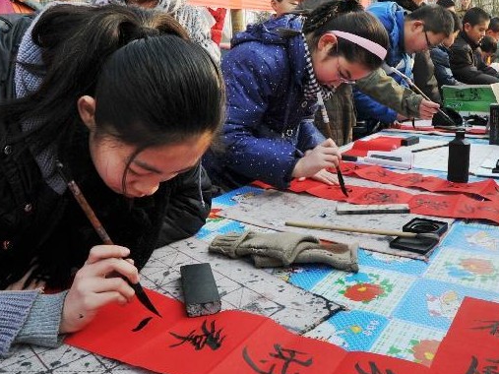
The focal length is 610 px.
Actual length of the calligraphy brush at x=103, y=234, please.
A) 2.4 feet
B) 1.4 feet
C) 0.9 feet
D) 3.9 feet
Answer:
C
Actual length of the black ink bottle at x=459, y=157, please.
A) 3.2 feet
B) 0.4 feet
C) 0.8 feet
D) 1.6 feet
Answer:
B
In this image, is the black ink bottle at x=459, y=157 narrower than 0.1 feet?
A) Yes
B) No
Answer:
B
